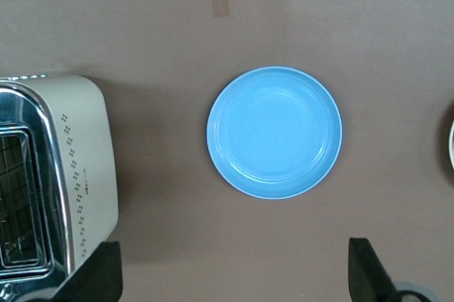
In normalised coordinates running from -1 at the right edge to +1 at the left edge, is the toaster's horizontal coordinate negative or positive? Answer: Positive.
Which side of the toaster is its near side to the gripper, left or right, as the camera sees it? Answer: Right.
